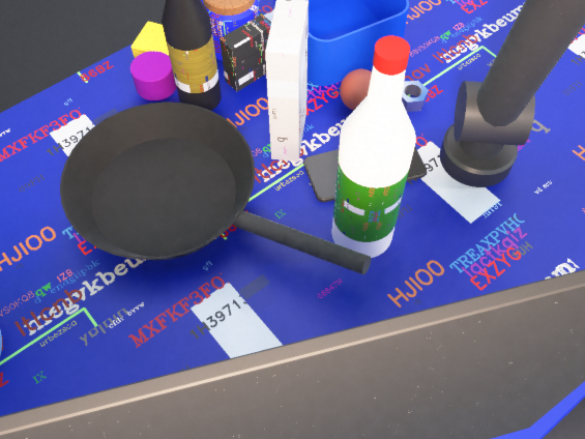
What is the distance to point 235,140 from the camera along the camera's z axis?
0.849 meters

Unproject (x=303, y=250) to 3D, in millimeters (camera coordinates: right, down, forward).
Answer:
(13, 35, 739)

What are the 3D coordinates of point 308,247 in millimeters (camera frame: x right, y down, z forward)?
(18, 32, 734)

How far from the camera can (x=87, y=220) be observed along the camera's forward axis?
80.7 centimetres

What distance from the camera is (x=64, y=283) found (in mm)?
778

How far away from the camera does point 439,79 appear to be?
3.128ft

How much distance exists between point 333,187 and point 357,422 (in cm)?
47.0

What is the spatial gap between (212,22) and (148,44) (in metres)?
0.108

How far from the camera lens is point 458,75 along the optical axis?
95.8cm

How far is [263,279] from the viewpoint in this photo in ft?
2.557

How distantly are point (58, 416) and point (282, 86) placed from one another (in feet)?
1.815

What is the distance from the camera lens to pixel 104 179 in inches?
33.68

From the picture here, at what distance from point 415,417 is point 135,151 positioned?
0.582 metres

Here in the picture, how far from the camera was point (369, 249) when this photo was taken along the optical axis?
77.4 centimetres

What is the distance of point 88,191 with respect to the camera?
839mm

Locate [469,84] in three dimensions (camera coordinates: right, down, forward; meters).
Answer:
(0.210, -0.160, 0.777)
